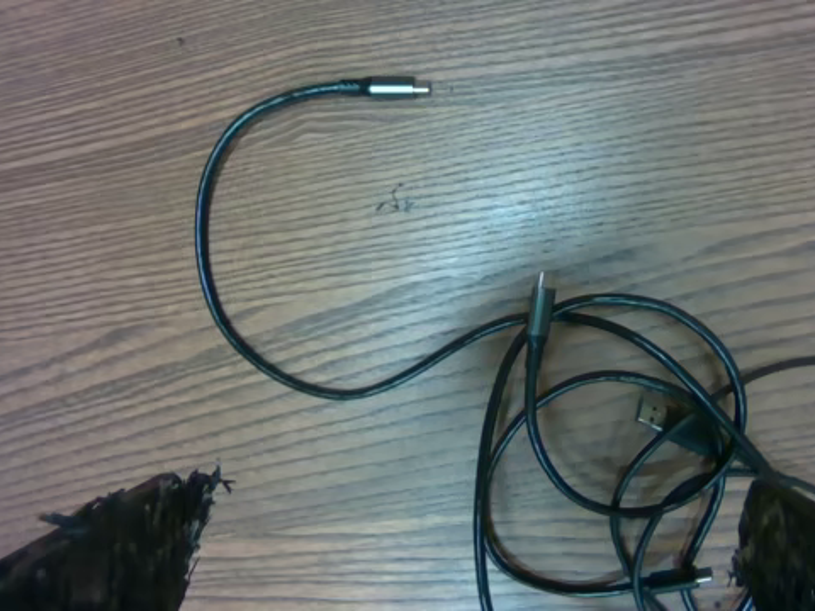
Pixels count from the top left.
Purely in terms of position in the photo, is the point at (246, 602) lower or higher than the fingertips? lower
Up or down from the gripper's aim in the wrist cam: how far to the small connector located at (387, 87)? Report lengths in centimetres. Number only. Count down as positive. -5.6
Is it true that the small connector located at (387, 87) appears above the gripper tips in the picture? yes
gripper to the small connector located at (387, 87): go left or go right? left
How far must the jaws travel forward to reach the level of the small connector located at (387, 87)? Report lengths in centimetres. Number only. 21.1
